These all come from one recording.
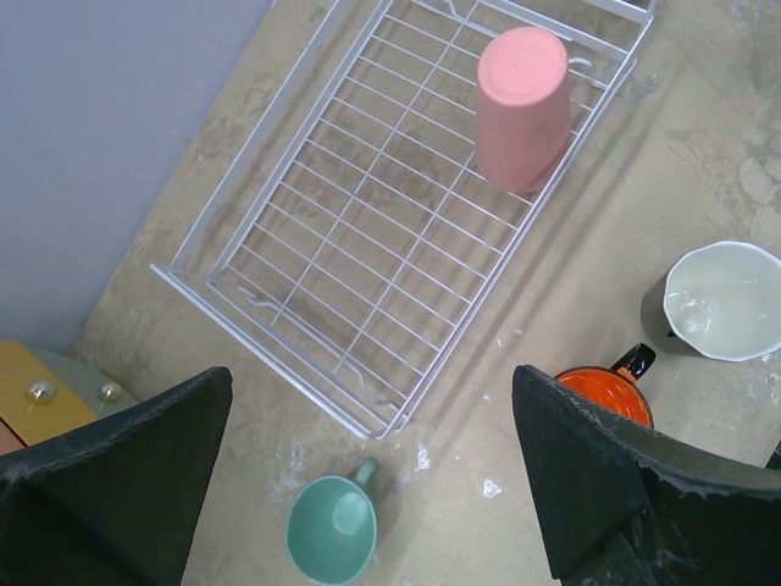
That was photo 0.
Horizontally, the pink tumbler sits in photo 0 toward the right.
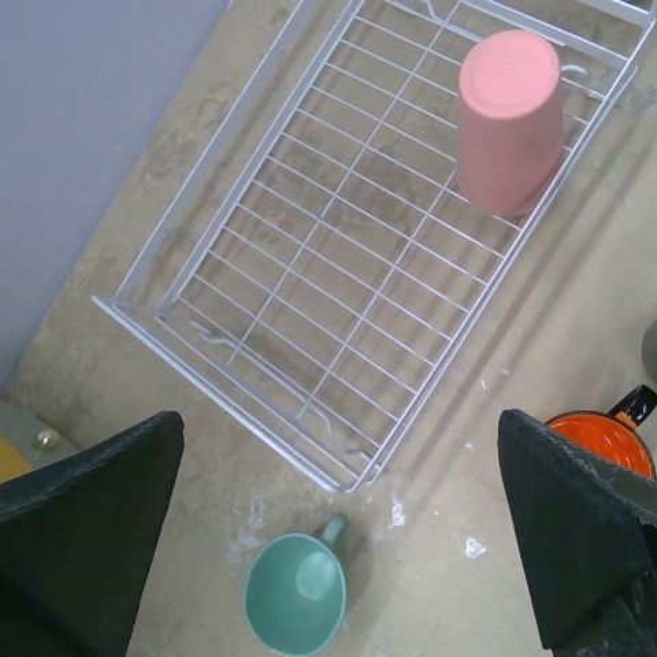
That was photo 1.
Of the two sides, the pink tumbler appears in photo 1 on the right.
